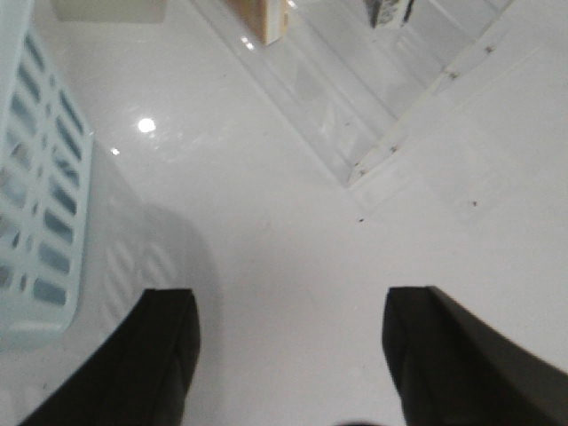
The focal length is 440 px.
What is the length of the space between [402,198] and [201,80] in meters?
0.19

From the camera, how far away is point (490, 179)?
1.135 feet

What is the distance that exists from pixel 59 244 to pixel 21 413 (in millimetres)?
120

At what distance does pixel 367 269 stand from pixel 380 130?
4.57 inches

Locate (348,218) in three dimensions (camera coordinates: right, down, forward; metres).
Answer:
(0.051, 0.012, 0.333)

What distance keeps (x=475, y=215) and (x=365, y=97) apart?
0.426ft

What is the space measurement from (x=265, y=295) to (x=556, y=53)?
332mm

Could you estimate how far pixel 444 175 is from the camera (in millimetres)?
346

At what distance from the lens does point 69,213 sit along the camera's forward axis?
282mm

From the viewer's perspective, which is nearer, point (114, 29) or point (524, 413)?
point (524, 413)

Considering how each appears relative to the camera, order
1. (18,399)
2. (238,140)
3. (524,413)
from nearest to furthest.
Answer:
(524,413)
(18,399)
(238,140)

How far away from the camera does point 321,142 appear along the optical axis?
35.5cm

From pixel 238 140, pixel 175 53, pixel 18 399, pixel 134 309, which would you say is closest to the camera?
pixel 134 309

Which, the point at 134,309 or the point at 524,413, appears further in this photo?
the point at 134,309

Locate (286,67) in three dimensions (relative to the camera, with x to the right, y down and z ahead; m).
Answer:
(0.004, -0.117, 0.379)

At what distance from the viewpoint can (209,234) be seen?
1.074ft

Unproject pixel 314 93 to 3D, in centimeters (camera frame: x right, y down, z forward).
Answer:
(2.8, -9.2, 37.0)

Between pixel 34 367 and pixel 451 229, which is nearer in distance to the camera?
pixel 34 367

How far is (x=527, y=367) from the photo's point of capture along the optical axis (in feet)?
0.25

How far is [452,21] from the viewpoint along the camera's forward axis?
1.309 ft

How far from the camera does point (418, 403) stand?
0.288 feet

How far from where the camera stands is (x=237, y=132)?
0.36 m

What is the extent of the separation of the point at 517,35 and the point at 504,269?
21.8cm
